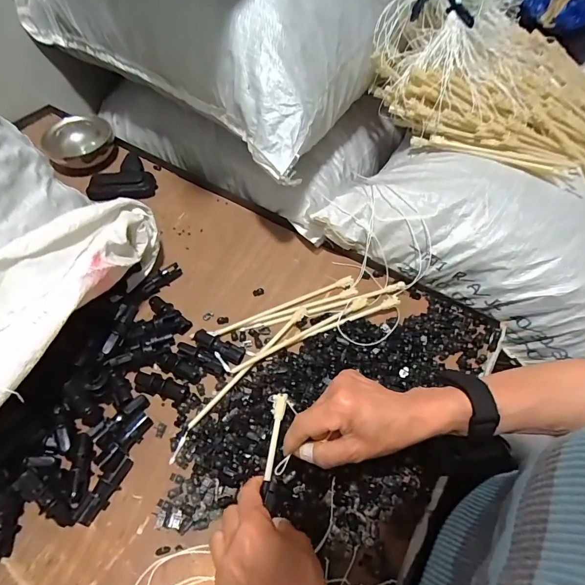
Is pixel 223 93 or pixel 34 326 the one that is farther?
pixel 223 93

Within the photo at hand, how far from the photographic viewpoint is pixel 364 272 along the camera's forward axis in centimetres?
56.3

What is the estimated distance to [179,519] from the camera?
38.8 centimetres

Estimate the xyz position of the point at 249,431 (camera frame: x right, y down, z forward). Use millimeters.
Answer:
(-47, 153, 423)

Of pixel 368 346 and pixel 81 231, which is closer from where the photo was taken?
pixel 81 231

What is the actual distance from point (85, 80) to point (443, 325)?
0.818 metres

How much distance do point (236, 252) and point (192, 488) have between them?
1.085 feet

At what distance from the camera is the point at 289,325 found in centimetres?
50.7

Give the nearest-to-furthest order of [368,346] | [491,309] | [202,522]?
[202,522], [368,346], [491,309]

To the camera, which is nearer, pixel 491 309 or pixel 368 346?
pixel 368 346

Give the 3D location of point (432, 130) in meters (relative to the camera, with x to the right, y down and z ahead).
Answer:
(0.209, -0.242, 0.569)

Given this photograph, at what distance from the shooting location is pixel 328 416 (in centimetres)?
31.0

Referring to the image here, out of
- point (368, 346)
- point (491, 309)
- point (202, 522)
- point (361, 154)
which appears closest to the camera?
point (202, 522)

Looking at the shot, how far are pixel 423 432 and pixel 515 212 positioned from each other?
0.356 meters

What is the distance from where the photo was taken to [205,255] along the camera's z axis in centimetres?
59.1

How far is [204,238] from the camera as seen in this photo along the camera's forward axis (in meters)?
0.609

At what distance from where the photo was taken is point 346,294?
53.6cm

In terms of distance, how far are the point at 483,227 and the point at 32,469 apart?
1.961ft

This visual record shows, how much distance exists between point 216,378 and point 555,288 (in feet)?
1.516

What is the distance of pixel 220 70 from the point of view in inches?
18.09

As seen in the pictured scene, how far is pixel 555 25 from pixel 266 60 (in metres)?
0.558

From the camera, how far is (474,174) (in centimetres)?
53.1

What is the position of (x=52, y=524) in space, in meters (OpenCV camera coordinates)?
(-0.239, 0.230, 0.389)
